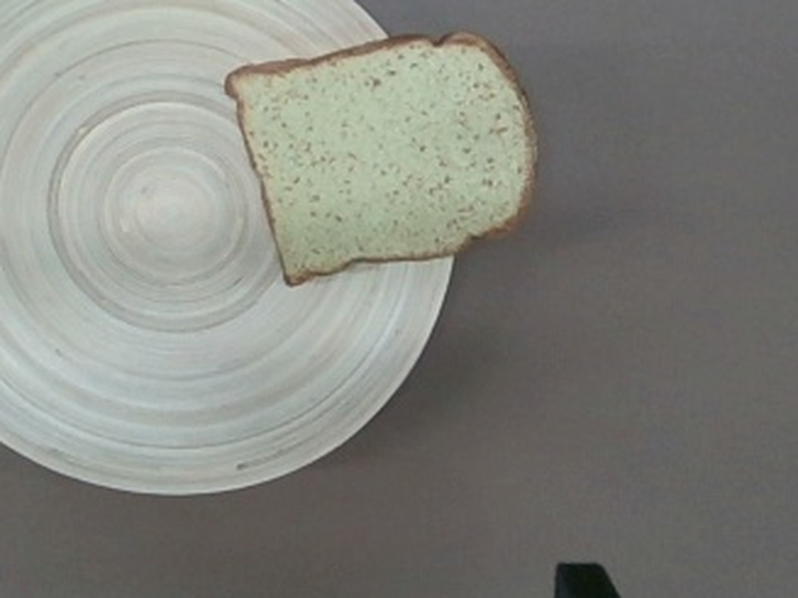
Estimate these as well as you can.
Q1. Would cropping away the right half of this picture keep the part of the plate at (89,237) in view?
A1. yes

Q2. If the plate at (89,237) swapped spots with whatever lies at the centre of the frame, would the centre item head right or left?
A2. left

